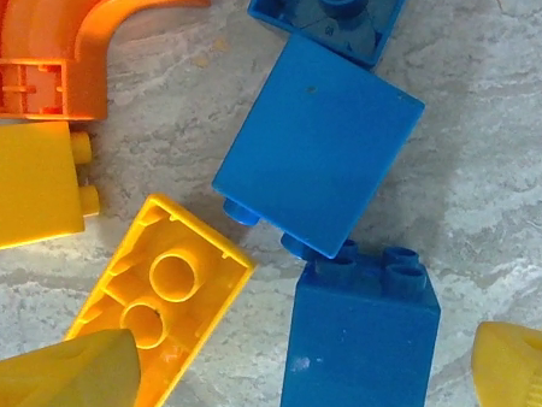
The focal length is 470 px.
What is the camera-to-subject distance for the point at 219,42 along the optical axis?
130mm

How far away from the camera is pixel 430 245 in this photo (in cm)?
12.8

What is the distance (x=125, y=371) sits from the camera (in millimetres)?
94

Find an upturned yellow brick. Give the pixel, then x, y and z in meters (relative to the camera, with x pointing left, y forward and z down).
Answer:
[161, 305], at (0.028, 0.125, 0.026)

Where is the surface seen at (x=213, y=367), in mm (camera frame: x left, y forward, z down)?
(17, 148, 50)

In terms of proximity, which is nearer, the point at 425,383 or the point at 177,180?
the point at 425,383

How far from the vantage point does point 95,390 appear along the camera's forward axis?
81mm

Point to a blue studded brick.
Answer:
[361,364]

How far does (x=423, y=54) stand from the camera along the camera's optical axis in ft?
0.392

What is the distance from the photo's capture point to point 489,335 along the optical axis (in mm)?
86

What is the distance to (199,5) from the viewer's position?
0.128 meters

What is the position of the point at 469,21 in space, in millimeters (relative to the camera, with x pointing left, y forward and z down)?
(-51, 116, -47)

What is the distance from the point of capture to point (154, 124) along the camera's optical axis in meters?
0.139

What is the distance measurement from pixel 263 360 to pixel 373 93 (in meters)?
0.089

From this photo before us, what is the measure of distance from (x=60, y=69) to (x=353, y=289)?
9.4cm

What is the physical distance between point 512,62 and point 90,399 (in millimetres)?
119

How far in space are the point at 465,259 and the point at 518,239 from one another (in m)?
0.015

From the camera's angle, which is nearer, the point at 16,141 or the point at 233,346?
the point at 16,141
